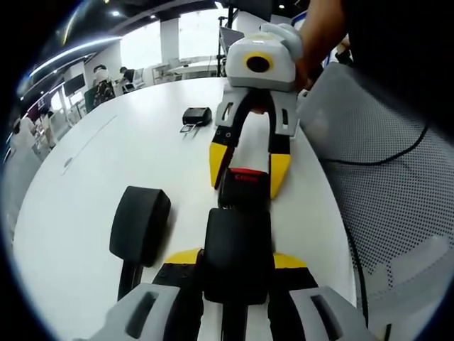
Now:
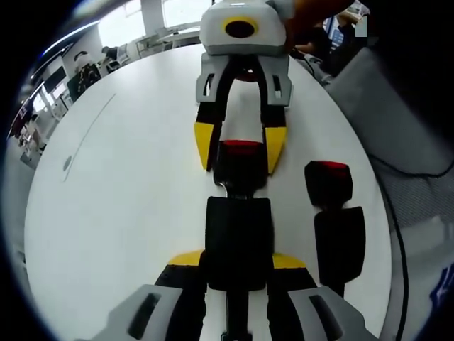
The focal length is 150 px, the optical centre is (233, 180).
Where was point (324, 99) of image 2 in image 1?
hidden
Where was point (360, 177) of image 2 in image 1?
[306, 188]
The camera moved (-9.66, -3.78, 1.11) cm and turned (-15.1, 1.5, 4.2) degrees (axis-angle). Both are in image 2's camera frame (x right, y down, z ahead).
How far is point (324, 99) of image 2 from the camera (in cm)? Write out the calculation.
In image 1: hidden, so can't triangulate
Depth by eye ≈ 23.9 cm
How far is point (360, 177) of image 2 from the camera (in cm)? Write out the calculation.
In image 1: (306, 188)
Lens distortion: too large to triangulate
Depth by eye ≈ 15.9 cm
